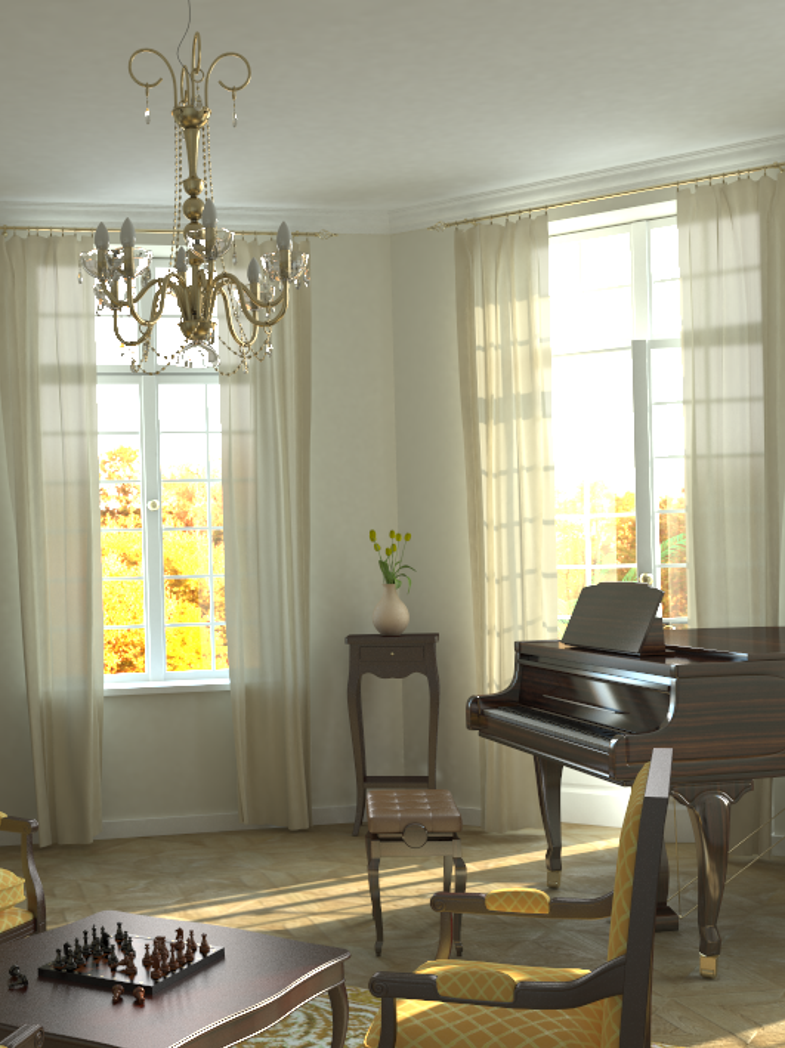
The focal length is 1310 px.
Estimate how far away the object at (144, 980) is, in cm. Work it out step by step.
Opposite edges: (38, 976), (225, 950)
Physical span: about 50.6 cm
Apparent span = sqrt((225 - 38)^2 + (976 - 950)^2) = 189 px
Distance from the camera = focal length * physical span / apparent span = 1310 * 50.6 / 189 = 350.7 cm
